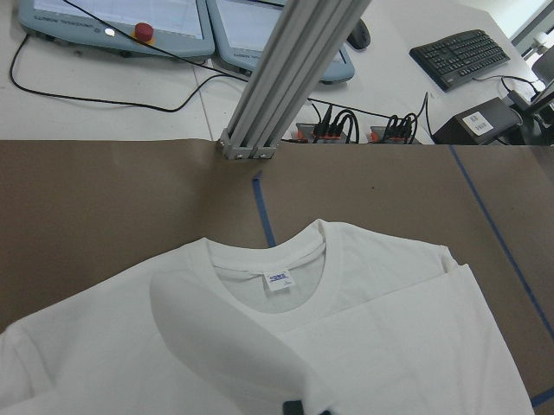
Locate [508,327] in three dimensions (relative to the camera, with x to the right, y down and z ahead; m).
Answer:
(0.313, 0.160, 0.545)

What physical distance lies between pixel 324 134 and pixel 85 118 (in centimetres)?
37.8

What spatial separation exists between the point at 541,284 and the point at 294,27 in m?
0.545

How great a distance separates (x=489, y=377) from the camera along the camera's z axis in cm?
47.0

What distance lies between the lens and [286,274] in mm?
448

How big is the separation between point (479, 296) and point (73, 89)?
647 millimetres

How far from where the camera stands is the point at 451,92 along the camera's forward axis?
1.040 metres

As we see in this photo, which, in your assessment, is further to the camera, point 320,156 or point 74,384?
point 320,156

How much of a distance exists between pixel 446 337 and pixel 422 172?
26.6 centimetres

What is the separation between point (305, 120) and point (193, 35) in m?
0.249

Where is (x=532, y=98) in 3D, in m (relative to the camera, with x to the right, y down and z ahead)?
(0.681, -0.296, 1.070)

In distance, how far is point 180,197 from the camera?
17.55 inches

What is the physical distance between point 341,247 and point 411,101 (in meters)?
0.585

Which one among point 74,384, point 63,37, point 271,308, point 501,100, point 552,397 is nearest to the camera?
point 74,384

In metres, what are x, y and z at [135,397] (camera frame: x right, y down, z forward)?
(-0.117, 0.155, 0.331)

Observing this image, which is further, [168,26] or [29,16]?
[168,26]

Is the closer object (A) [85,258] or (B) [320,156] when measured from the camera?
(A) [85,258]

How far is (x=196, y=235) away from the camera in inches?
16.95

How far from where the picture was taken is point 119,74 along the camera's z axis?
63.8 cm

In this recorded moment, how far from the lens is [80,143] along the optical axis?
43.1 centimetres

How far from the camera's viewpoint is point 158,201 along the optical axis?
1.420 ft

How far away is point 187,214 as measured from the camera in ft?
1.438

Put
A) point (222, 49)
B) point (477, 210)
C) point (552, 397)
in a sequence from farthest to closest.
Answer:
point (222, 49) > point (477, 210) > point (552, 397)
